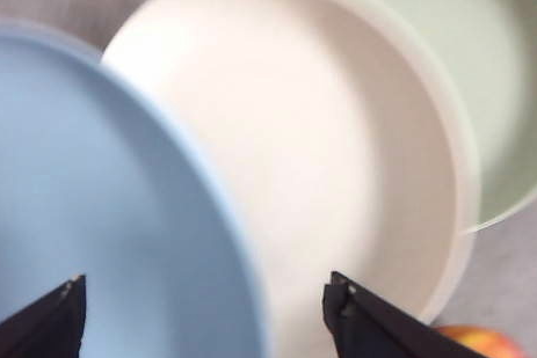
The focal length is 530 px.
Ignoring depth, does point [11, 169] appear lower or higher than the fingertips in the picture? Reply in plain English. In the picture, point [11, 169] appears higher than the fingertips.
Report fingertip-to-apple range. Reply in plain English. Straight-line range from the fingertips to the apple: 28.4cm.
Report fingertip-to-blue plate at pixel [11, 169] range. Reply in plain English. Straight-line range from the fingertips to the blue plate: 11.7cm.
